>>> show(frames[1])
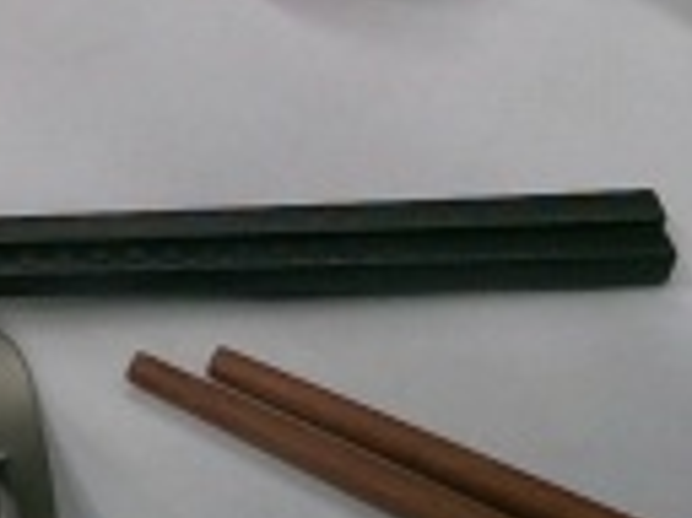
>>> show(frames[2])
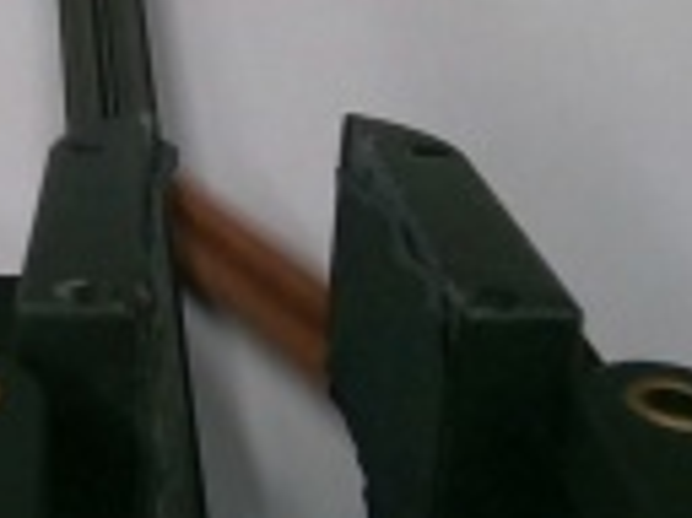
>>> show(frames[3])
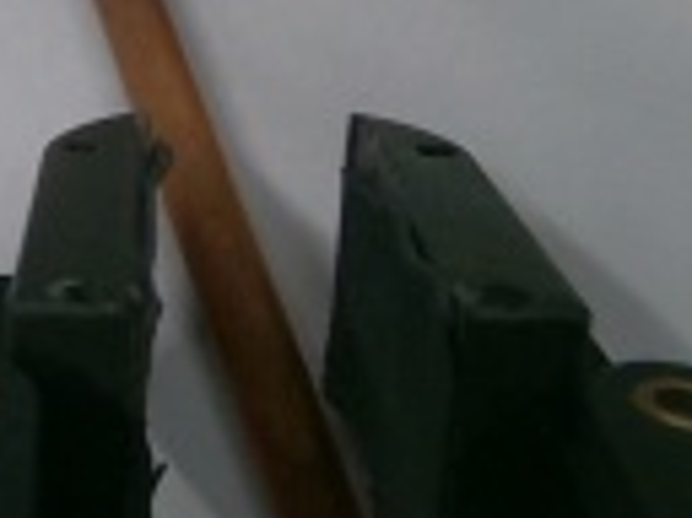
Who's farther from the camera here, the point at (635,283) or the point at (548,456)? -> the point at (635,283)
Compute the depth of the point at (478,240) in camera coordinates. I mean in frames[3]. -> about 7.9 cm
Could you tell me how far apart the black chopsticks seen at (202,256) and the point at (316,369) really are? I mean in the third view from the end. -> about 2.1 cm
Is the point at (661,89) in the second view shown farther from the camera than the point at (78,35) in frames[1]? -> no
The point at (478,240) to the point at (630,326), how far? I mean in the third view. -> about 4.3 cm
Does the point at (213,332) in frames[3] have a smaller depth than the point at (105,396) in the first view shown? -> yes
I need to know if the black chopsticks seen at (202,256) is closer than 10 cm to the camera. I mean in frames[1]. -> no
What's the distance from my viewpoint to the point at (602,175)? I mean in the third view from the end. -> about 18.1 cm
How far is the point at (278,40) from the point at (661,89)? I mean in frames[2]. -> about 4.8 cm
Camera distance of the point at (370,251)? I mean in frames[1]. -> about 16.4 cm
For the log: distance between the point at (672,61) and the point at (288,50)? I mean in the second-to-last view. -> about 4.8 cm
